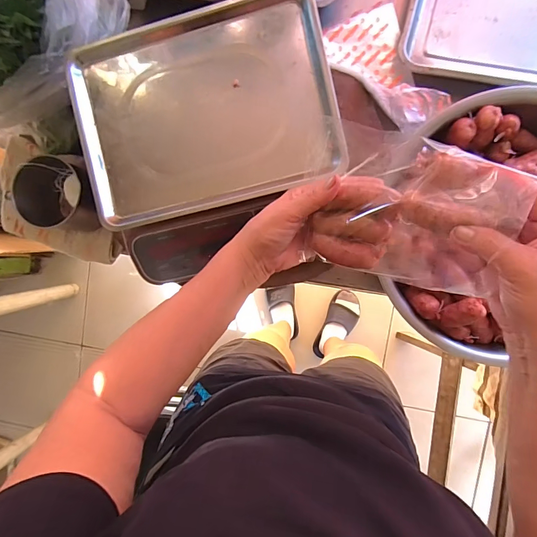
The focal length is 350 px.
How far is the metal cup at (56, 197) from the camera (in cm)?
59.8
